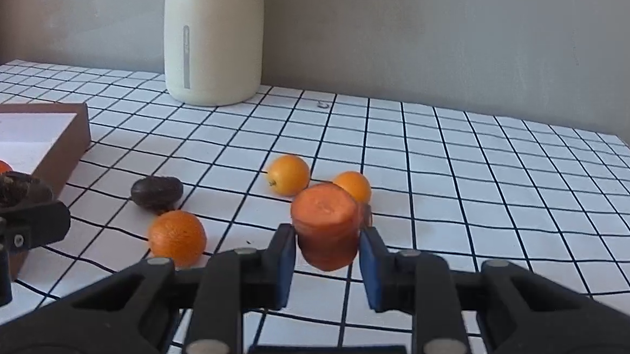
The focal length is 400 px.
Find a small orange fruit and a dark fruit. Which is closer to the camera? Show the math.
Small orange fruit: at (360, 183), depth ≈ 32.3 cm
Dark fruit: at (155, 193), depth ≈ 28.8 cm
Comparison: 28.8 < 32.3
Answer: dark fruit
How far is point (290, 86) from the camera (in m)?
0.609
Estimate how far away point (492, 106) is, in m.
0.581
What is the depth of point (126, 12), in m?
0.593
